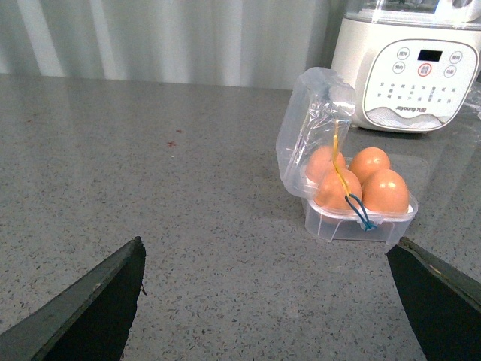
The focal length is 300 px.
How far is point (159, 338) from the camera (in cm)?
19.1
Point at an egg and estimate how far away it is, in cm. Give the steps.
Pixel: (385, 189)
Edges: (385, 169), (385, 212)
Size in the image = 212 − 169 = 43 px
Actual size ≈ 3.8 cm
Distance = focal length × actual size / size in the image = 300 × 3.8 / 43 = 26.5 cm
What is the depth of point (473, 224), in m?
0.310
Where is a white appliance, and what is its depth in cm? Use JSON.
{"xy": [406, 54], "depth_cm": 42.9}
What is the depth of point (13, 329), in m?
0.061
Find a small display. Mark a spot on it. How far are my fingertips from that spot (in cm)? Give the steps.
Where the fingertips would meet: at (266, 248), depth ≈ 10.2 cm
Small display: at (426, 56), depth ≈ 42.7 cm
Forward = object depth − fingertip depth = 42.7 − 10.2 = 32.5 cm
Right of the fingertips ≈ 25.9 cm
Down from the fingertips ≈ -20.6 cm
Distance = √(forward² + right² + down²) = √(32.5² + 25.9² + (-20.6)²) = 46.4 cm
